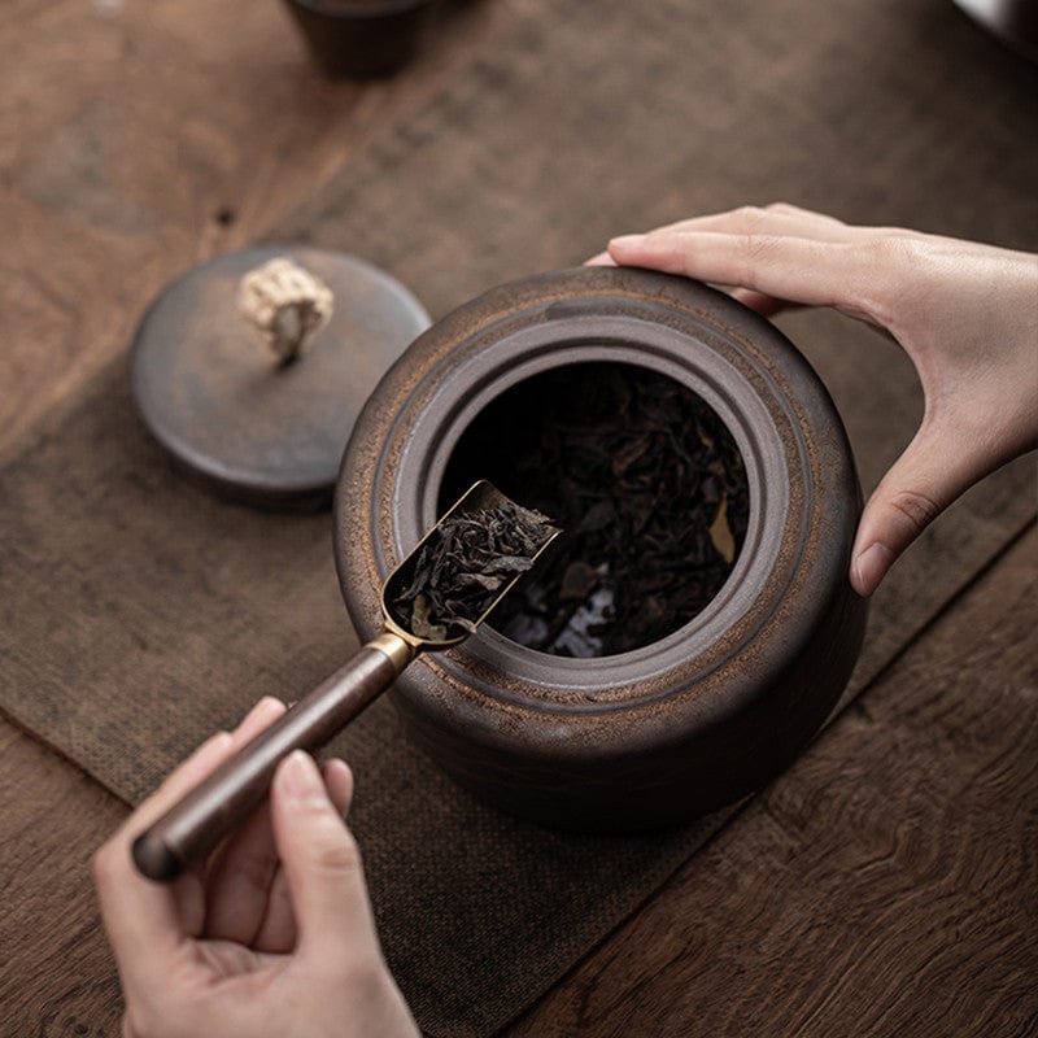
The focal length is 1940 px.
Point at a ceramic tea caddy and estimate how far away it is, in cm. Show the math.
Location: (674, 680)
Endpoints: (545, 275), (685, 816)
Apparent span = √((685 - 545)² + (816 - 275)²) = 559 px
Real span ≈ 15.0 cm
Distance = focal length · real span / apparent span = 1940 · 15.0 / 559 = 52.1 cm
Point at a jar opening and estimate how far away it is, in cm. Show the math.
Location: (610, 502)
Endpoints: (566, 365), (654, 640)
Apparent span = √((654 - 566)² + (640 - 365)²) = 289 px
Real span ≈ 8.8 cm
Distance = focal length · real span / apparent span = 1940 · 8.8 / 289 = 59.1 cm
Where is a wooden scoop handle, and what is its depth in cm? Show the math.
Location: (264, 759)
Endpoints: (142, 871), (404, 642)
Apparent span = √((404 - 142)² + (871 - 642)²) = 348 px
Real span ≈ 8.3 cm
Distance = focal length · real span / apparent span = 1940 · 8.3 / 348 = 46.3 cm
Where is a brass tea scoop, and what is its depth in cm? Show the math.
Location: (352, 679)
Endpoints: (145, 873), (531, 511)
Apparent span = √((531 - 145)² + (873 - 511)²) = 529 px
Real span ≈ 12.9 cm
Distance = focal length · real span / apparent span = 1940 · 12.9 / 529 = 47.3 cm
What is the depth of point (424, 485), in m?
0.528
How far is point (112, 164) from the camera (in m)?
0.745
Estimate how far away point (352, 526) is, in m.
0.525
